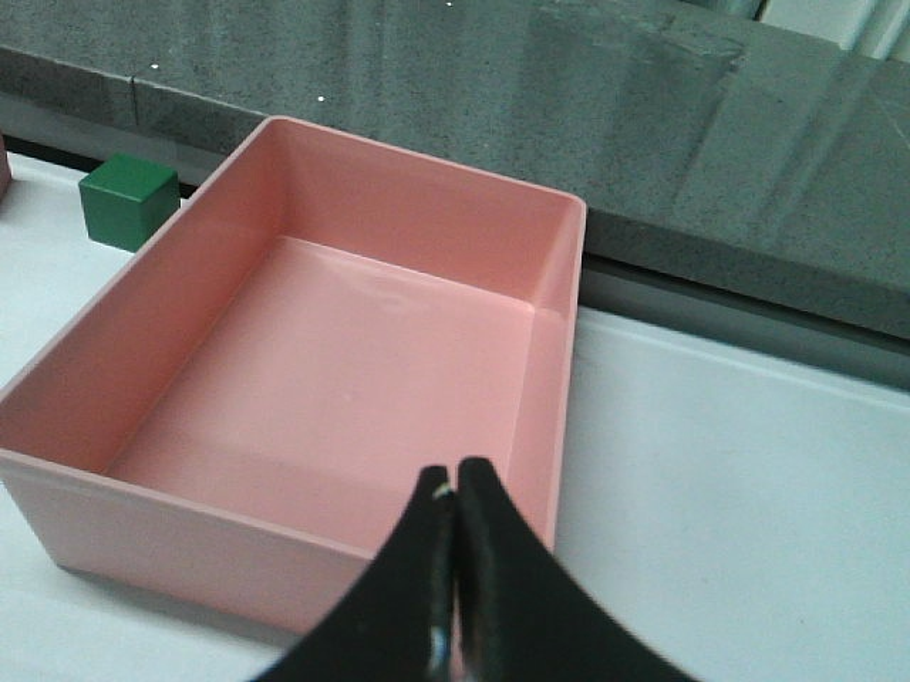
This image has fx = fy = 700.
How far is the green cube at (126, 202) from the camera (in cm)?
51.3
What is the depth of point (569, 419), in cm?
48.4
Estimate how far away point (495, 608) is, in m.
0.073
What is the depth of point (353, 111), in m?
0.552
